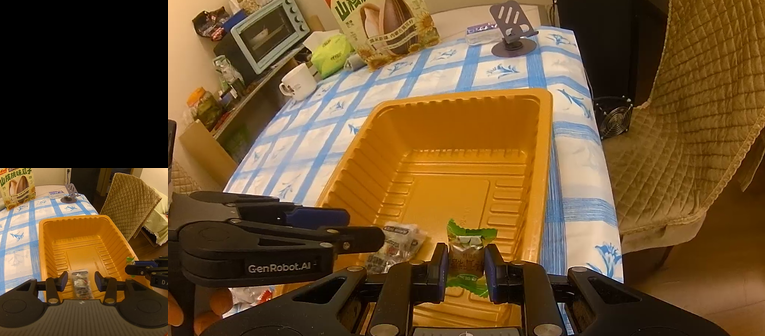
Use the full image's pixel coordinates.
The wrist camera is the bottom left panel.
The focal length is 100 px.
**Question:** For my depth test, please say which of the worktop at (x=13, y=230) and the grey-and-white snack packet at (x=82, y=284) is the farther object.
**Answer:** The worktop is more distant.

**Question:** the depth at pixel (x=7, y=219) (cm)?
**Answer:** About 32.5 cm.

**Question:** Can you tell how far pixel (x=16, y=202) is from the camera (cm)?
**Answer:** 36.9 cm or so.

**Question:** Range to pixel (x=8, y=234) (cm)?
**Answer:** That's 27.6 cm.

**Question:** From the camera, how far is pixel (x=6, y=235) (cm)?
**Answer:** Roughly 27.2 cm from the viewpoint.

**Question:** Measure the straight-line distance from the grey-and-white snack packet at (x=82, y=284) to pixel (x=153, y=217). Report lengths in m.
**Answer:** Roughly 1.760 m.

